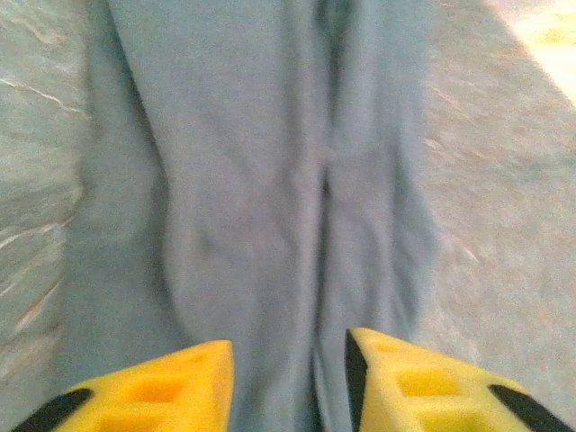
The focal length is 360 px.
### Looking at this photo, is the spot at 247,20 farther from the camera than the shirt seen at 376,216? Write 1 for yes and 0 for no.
0

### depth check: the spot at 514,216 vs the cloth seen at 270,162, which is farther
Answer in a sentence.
Depth comparison of the spot at 514,216 and the cloth seen at 270,162: the farther is the spot at 514,216.

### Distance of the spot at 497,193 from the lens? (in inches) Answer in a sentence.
The distance from the camera to the spot at 497,193 is 12.7 in.

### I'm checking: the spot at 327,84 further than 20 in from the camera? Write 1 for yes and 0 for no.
0

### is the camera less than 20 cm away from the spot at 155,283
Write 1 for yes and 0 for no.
1

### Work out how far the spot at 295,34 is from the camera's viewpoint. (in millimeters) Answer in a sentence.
From the lens, the spot at 295,34 is about 184 mm away.

